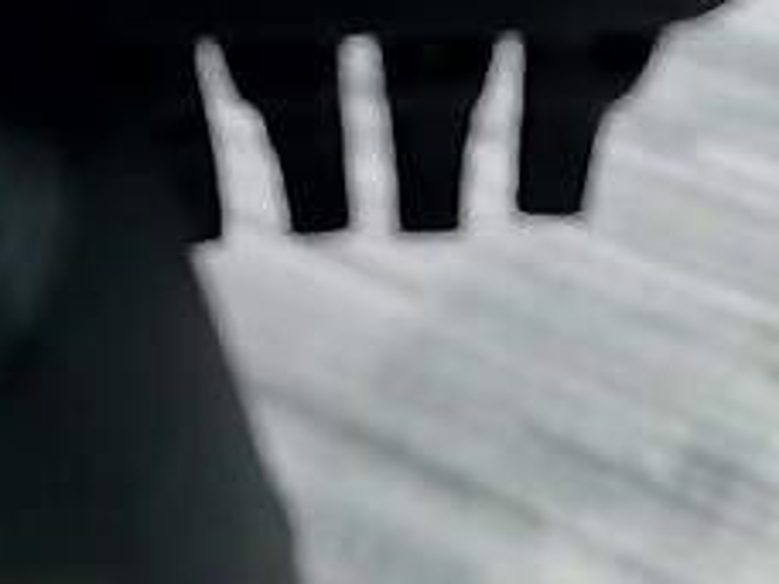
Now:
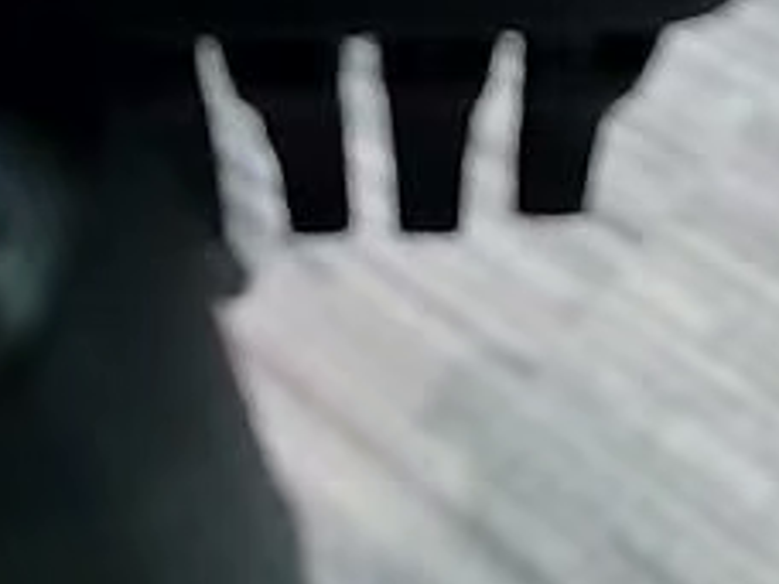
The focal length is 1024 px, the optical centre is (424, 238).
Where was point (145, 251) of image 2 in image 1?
on the gripper
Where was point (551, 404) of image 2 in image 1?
[442, 316]
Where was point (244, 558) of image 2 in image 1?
on the gripper
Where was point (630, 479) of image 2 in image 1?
[531, 370]
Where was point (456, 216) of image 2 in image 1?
on the gripper
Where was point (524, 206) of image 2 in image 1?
on the gripper
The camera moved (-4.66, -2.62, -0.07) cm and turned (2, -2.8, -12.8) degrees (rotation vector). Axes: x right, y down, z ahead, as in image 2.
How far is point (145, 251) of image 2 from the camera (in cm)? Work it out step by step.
In image 1: it moves with the camera, so can't triangulate
Depth ≈ 6.6 cm
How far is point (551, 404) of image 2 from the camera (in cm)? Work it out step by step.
In image 1: (442, 316)
Lens distortion: small
Corrected for the turn = (442, 316) rotated by (-2, 2.8, 12.8) degrees = (470, 360)
Shift in x = 470 − 551 = -81 px
Pixels from centre = 470 − 424 = 46 px
Depth = (focal length × move right − pixels from centre × move ahead) / shift = (1024 × (-4.66) − 46 × (-0.07)) / (-81) = (-4771.84 − (-3.22)) / (-81) = -4768.62 / (-81) = 58.9 cm
